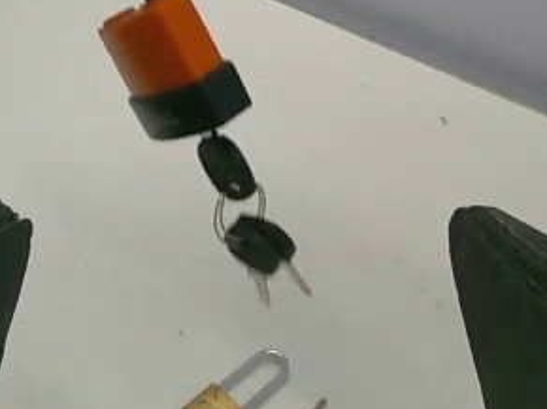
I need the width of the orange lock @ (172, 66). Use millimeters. about 30 mm
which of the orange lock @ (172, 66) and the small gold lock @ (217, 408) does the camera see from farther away the small gold lock
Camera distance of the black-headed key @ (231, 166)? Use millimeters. about 234 mm
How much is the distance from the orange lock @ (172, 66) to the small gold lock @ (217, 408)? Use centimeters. about 28.9 cm
